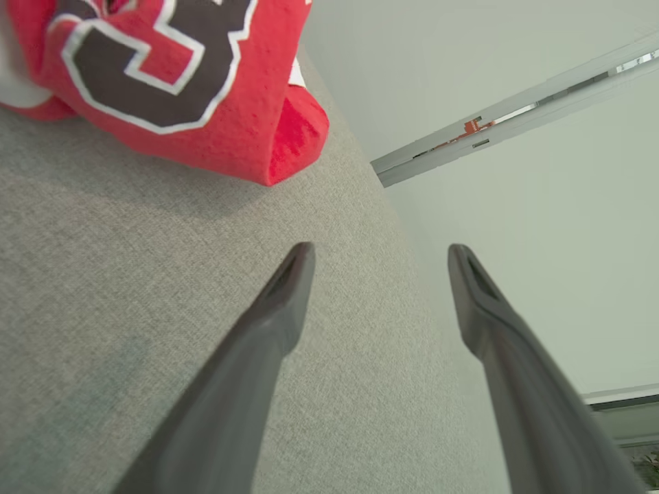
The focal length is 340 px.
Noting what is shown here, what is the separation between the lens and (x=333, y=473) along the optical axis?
0.680 feet

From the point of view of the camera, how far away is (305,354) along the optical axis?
0.216 meters

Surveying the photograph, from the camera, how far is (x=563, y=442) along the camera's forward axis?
5.1 centimetres

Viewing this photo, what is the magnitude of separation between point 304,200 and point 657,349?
1.186m

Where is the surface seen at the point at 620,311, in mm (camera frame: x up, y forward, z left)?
(-176, 805, -783)

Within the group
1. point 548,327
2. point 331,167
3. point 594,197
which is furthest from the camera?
point 548,327

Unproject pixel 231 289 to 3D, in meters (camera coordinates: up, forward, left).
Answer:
(-0.023, 0.188, 0.051)

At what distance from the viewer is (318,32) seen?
0.635 meters

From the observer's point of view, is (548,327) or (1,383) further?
(548,327)

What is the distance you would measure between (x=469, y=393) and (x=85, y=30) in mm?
512

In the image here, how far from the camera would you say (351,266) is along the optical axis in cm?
29.0

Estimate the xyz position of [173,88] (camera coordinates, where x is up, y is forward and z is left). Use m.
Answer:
(0.051, 0.111, 0.049)

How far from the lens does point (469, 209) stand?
0.757 meters

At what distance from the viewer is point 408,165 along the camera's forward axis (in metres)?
0.739

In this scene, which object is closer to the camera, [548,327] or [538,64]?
[538,64]

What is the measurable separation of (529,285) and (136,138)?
0.939 m

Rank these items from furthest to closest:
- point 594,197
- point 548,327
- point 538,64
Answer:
point 548,327, point 594,197, point 538,64

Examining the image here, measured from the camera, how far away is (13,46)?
0.353ft

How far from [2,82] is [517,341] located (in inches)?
6.73

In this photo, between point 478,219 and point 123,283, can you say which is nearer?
point 123,283

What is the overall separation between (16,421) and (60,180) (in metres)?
0.087

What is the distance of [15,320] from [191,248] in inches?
2.77

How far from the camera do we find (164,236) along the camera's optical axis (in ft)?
0.552
